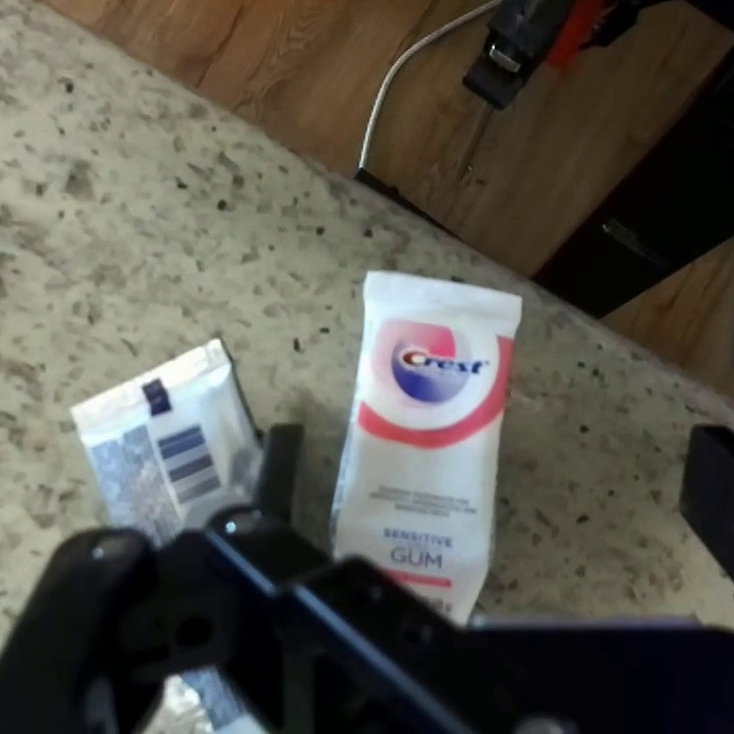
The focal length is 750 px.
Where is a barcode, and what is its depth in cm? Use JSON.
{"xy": [187, 457], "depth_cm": 16.6}
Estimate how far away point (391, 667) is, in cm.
8.1
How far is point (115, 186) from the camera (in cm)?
17.9
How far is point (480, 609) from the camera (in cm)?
16.9
